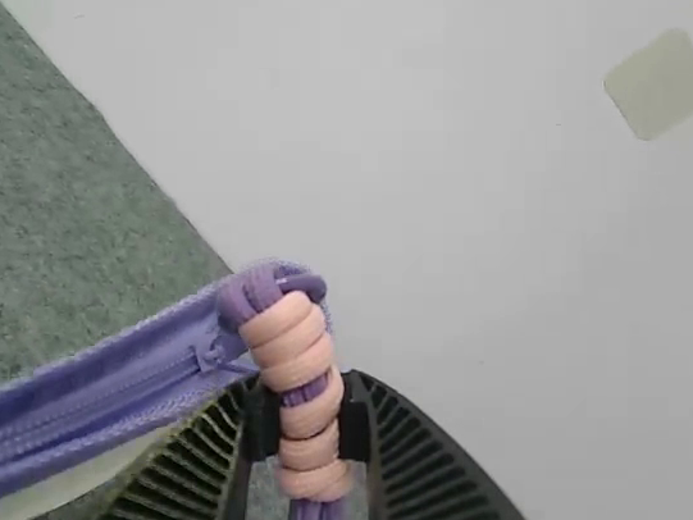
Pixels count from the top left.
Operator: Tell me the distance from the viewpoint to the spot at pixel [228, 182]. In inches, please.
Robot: 20.7
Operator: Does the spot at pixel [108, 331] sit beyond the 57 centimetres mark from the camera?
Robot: no
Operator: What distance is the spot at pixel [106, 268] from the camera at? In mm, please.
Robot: 451
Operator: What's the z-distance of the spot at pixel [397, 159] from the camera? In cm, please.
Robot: 49.3
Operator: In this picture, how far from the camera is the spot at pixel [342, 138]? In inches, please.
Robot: 19.5
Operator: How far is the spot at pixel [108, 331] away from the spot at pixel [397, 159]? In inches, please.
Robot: 10.4
